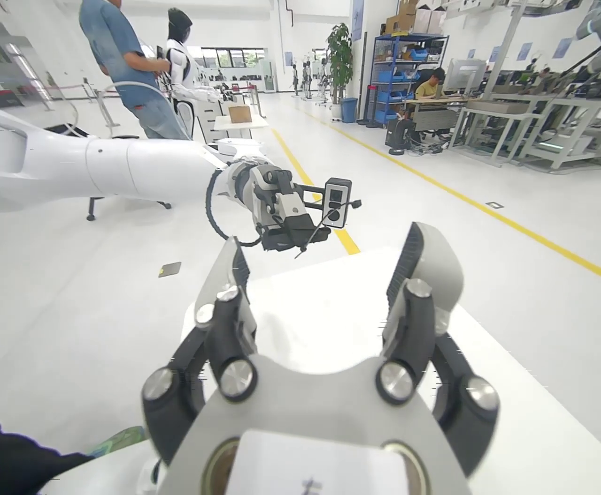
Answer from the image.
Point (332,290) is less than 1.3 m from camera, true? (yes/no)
yes
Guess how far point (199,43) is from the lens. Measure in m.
approx. 5.19 m
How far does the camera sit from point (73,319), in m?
approx. 1.21 m
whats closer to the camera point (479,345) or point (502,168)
point (479,345)
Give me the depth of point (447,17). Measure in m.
approx. 4.32 m
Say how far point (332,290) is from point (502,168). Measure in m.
approx. 3.61 m
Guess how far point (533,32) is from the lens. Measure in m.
approx. 3.10 m
